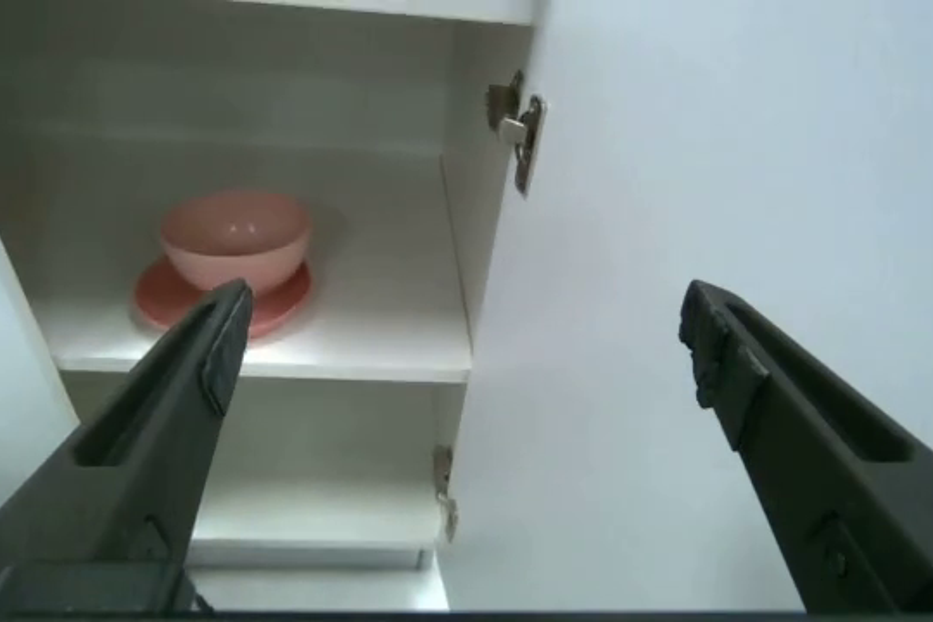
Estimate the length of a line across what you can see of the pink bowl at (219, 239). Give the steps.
Real span ≈ 13.6 cm
Opposite edges: (160, 233), (307, 248)
Apparent span = √((307 - 160)² + (248 - 233)²) = 148 px
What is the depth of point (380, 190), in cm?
68.2
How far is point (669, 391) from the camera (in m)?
0.23
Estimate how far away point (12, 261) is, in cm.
55.7
